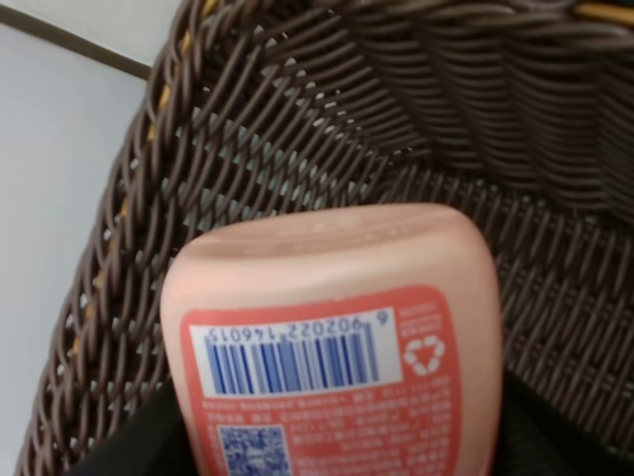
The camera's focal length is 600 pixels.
1. Range to the spot at pixel <114, 361> in mm? Number only.
199
2. Please give distance of the spot at pixel <114, 361> from the spot at pixel <59, 16>. Answer in mm. Number only.
113
3. Give the depth of the spot at pixel <59, 49> relative to the camera. Answer in mm. Number only.
203
4. Let me check the distance from the spot at pixel <252, 165> to the spot at pixel <572, 250>. Answer in mm. Number only.
112
5. What depth does the camera see the spot at pixel <59, 16> at in mm? Number only.
196
6. What is the distance between the camera and the spot at pixel <481, 194> in mm? Number only.
220
